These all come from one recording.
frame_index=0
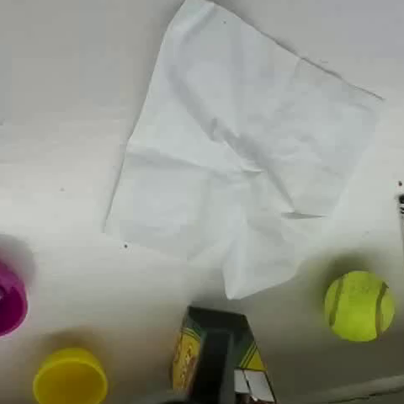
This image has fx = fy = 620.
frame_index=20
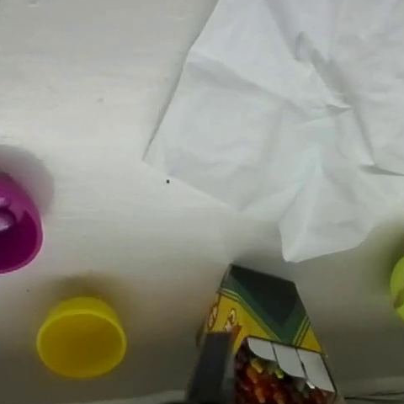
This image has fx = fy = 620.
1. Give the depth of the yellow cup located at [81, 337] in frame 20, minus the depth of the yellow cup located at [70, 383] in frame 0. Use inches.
-3.6
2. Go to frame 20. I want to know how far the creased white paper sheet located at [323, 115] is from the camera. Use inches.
15.5
